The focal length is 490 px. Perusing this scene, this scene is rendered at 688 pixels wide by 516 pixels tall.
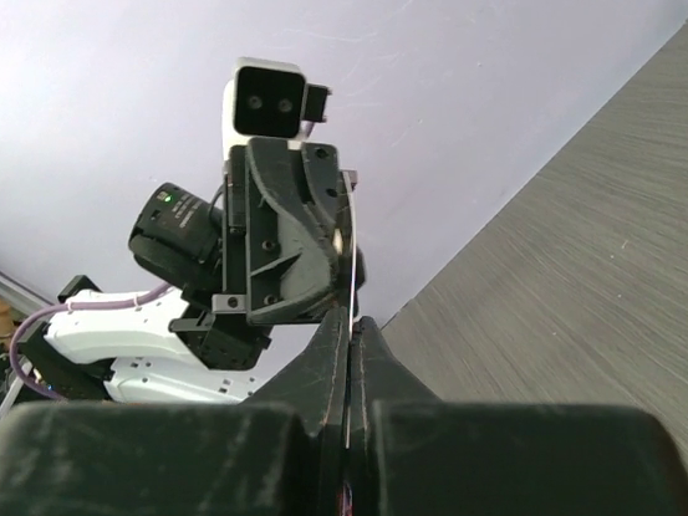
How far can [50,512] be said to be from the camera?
0.03 metres

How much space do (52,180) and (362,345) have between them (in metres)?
0.73

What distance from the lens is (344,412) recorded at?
80 millimetres

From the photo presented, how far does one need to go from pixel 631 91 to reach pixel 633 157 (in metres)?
0.15

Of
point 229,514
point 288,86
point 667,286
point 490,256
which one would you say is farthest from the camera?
point 490,256

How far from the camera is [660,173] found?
1.699 feet

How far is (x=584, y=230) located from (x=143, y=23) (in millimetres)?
609

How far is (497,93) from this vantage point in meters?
0.72

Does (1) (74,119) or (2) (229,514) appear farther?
(1) (74,119)

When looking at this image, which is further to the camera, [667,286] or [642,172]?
[642,172]

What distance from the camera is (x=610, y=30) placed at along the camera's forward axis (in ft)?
2.32

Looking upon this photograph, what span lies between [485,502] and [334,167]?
0.26m

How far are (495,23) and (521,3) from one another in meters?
0.04

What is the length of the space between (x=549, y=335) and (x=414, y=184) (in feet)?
1.14

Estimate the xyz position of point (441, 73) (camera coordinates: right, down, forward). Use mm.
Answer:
(142, -268, 707)

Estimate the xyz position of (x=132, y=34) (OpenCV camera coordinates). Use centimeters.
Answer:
(-27.5, -29.2, 64.2)

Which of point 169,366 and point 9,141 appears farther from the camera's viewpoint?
point 9,141

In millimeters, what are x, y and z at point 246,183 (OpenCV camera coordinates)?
(-53, -40, 267)

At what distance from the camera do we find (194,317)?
0.40m

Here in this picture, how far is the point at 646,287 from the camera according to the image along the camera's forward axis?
1.449ft

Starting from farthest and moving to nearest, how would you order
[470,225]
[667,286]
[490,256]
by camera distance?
[470,225], [490,256], [667,286]

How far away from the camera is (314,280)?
20.3cm

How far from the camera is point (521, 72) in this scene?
0.72 metres
